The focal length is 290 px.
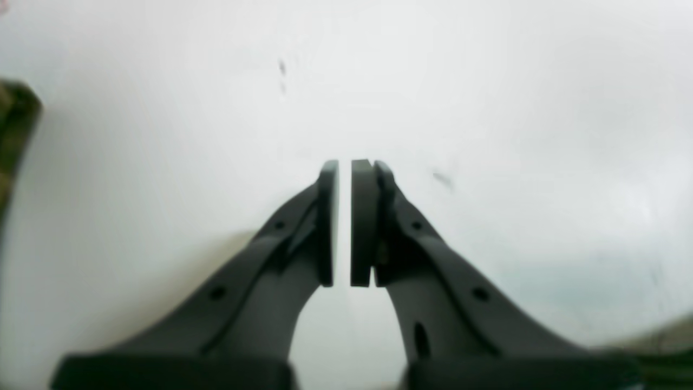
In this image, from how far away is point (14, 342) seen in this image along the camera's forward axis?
0.149 m

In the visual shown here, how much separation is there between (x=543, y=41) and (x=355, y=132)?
0.137m

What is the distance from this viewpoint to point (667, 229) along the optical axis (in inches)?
5.84

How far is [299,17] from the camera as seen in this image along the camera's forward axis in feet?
0.694

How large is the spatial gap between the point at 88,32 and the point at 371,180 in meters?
0.265

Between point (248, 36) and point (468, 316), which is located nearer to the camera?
point (468, 316)

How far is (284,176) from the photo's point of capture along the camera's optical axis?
0.557ft

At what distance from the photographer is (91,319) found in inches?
5.95

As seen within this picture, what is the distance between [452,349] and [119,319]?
0.170 m

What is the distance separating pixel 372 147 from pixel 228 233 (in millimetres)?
95

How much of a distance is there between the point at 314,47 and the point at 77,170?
17.0 cm

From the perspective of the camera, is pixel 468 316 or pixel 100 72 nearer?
pixel 468 316

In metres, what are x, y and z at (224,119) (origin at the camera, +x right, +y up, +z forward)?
(-0.081, 0.049, 0.186)

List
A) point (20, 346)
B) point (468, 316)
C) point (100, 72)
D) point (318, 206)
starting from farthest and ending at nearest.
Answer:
point (100, 72) → point (20, 346) → point (318, 206) → point (468, 316)

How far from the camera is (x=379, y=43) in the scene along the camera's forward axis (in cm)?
19.9

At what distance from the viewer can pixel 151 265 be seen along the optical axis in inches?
6.23

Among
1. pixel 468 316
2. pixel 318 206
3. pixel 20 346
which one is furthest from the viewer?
pixel 20 346

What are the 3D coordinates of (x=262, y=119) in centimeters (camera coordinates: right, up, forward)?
(-5.6, 4.9, 18.4)

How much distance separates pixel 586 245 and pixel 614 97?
0.310ft

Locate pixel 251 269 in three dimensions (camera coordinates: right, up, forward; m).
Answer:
(-0.023, -0.017, 0.068)

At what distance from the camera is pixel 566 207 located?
15.6cm

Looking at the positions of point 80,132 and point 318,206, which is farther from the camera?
point 80,132

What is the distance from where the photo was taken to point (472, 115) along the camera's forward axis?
17.7 cm
